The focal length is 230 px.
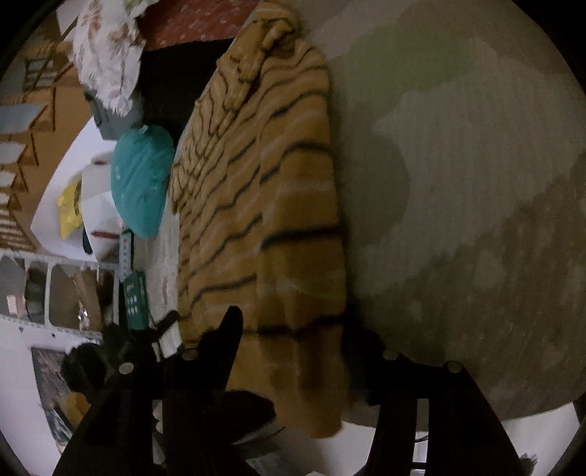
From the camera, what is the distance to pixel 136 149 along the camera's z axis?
50.0cm

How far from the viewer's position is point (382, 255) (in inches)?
3.62

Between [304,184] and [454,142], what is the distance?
2.94 inches

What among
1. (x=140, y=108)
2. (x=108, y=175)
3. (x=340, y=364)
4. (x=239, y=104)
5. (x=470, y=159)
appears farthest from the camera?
(x=108, y=175)

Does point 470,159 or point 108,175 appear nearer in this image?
point 470,159

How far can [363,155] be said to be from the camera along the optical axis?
0.101 m

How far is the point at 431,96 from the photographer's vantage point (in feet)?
0.231

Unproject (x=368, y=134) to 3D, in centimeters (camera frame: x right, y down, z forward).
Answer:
(4.0, -6.0, 9.9)

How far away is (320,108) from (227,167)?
0.130 meters

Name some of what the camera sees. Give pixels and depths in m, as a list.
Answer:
- quilt (457,182): 0.067 m
- teal bag (142,175): 0.537 m

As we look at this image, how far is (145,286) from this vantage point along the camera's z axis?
70.5 centimetres

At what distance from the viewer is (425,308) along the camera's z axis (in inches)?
2.96

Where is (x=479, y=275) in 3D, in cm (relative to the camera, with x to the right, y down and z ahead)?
(6.8, 0.9, 5.9)

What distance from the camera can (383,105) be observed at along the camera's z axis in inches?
3.61

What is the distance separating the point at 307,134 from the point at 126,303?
932 mm

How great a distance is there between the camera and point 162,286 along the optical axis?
1.809 feet

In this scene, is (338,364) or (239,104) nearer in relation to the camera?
(338,364)
